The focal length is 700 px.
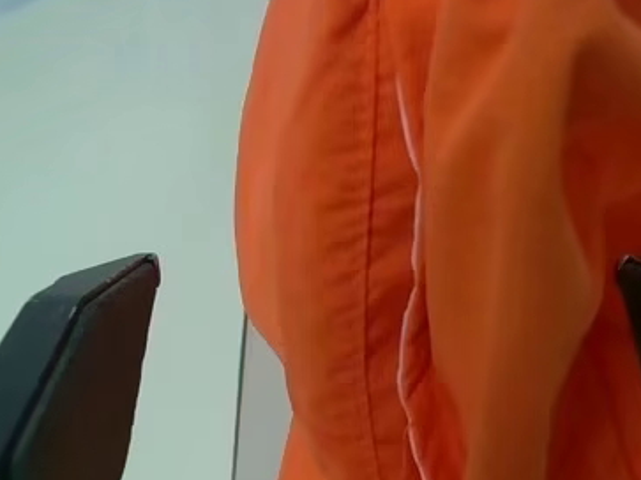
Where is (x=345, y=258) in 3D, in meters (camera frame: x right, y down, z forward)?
(0.004, 0.003, 0.113)

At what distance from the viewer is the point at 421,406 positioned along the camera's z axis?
113 mm

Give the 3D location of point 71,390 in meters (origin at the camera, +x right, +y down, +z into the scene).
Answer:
(-0.026, 0.016, 0.071)

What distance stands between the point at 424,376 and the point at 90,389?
56mm

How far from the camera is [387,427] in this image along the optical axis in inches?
4.46

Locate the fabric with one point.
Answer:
(553, 173)

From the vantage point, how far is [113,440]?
84mm

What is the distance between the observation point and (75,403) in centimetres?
7.2

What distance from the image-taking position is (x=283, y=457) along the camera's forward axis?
283 millimetres

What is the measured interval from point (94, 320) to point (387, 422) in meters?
0.05

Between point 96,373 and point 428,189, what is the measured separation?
0.05 meters

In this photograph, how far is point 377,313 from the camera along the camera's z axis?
0.11 m

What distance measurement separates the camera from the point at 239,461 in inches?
12.05

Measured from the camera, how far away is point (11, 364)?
2.76 inches
